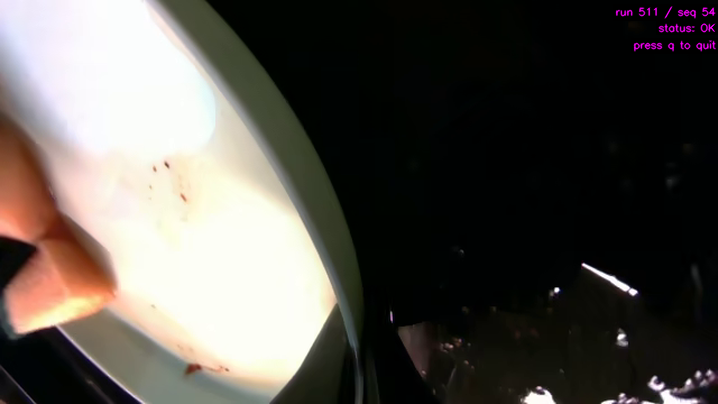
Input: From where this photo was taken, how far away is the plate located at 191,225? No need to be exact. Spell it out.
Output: twelve centimetres
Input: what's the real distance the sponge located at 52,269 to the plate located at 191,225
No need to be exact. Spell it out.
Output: nine centimetres
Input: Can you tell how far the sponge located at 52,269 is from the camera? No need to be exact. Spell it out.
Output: sixteen centimetres
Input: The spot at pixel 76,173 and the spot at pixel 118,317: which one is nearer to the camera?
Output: the spot at pixel 76,173
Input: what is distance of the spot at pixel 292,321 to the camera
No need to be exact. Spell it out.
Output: twelve centimetres
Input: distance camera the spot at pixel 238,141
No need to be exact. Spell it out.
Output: nine centimetres
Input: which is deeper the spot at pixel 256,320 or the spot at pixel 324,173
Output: the spot at pixel 256,320
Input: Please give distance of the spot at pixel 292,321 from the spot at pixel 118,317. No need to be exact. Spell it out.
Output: twelve centimetres
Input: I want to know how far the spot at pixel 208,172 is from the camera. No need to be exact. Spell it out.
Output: ten centimetres
